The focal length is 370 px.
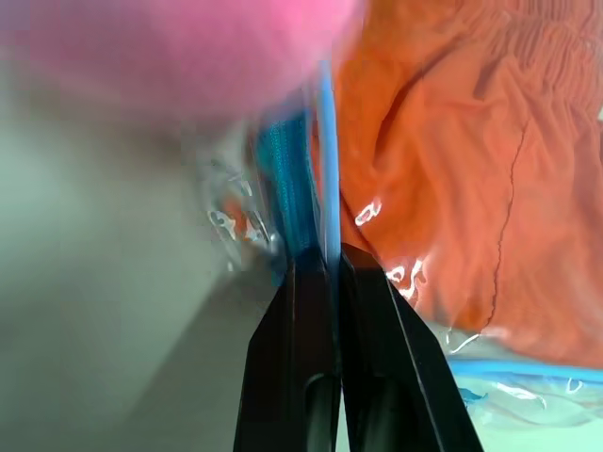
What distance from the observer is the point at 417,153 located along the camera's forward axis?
0.383 feet

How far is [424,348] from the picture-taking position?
0.063 metres

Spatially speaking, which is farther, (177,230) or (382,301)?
(177,230)

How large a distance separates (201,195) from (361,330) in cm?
5.3

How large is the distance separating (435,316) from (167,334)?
0.242 ft

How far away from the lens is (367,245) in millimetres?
104

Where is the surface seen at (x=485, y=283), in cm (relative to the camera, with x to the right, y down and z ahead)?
(6.1, 1.9, 11.9)

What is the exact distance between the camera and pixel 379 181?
0.357 ft

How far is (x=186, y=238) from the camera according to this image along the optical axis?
9.4 cm

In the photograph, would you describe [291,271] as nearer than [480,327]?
Yes

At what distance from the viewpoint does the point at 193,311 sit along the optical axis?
90 millimetres

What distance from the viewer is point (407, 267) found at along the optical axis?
0.106 meters

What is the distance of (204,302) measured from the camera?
9.2 centimetres

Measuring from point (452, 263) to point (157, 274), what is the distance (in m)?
0.084

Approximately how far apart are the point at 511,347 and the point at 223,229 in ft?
0.326

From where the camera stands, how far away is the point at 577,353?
0.414 ft

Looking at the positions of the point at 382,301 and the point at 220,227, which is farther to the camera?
the point at 220,227

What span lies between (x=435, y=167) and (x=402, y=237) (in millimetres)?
28

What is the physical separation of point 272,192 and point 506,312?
8.7cm

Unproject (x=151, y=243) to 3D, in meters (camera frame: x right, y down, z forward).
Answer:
(-0.036, 0.004, 0.091)

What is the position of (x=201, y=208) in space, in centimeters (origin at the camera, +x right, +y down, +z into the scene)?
(-2.4, -0.4, 9.4)
